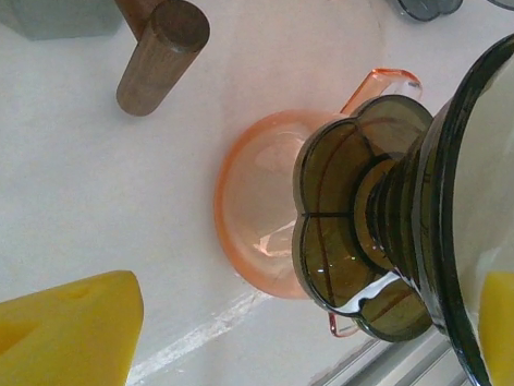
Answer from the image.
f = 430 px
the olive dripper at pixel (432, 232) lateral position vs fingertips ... right by 2.7 centimeters
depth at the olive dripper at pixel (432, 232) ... 9.3 centimeters
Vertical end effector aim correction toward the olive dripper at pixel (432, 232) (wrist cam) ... up
